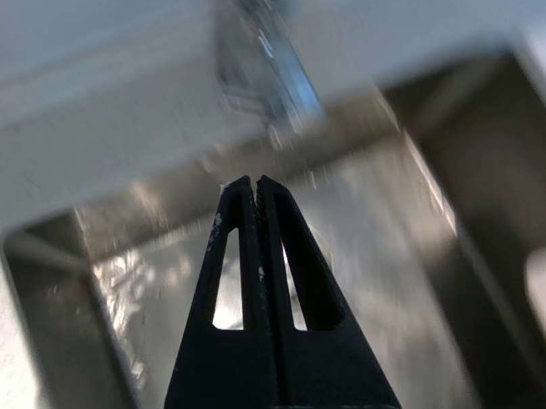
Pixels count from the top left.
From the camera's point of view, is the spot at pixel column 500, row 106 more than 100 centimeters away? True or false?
False

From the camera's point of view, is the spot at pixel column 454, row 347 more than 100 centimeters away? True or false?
False

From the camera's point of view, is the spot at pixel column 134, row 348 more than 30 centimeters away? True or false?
True

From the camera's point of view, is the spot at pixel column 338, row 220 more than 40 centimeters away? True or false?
True

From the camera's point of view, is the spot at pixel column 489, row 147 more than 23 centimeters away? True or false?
True

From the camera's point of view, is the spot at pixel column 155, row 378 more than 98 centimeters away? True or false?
False

